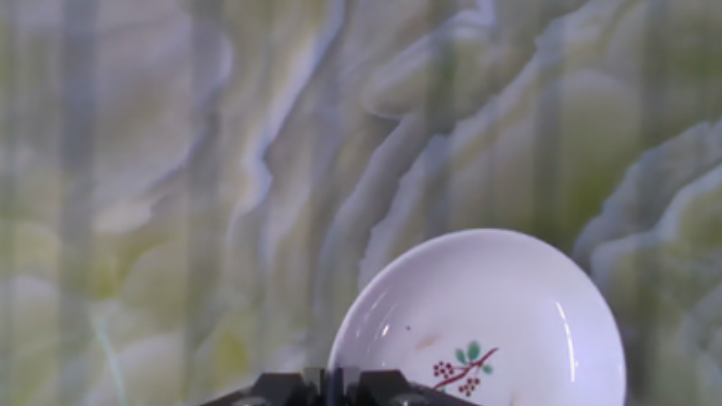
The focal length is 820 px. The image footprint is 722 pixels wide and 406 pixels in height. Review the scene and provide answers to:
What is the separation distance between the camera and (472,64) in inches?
11.19

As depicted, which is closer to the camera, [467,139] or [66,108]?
[66,108]

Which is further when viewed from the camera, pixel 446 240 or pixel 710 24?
pixel 710 24

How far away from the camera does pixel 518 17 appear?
0.939 feet

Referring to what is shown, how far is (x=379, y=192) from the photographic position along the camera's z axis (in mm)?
282

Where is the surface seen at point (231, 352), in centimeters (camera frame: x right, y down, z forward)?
(-4.3, 4.9, 27.7)

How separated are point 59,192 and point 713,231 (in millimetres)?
231

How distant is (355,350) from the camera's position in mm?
269

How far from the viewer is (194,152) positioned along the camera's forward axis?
26.8 cm

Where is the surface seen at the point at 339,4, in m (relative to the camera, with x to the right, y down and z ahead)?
(-0.007, -0.066, 0.273)

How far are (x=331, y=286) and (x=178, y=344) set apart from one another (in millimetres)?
54

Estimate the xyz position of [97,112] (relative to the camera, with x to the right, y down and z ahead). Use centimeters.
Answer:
(-8.4, -2.9, 26.1)

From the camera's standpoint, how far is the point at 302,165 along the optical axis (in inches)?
10.86

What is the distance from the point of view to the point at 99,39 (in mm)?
259

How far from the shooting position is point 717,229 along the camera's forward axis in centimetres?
30.9

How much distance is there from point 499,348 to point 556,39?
10.9cm

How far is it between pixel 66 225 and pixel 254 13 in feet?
0.30

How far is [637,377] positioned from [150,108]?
0.20 meters

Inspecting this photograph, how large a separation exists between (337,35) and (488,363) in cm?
12.0

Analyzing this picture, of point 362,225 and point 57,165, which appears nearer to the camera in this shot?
point 57,165

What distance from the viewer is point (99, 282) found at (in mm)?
266
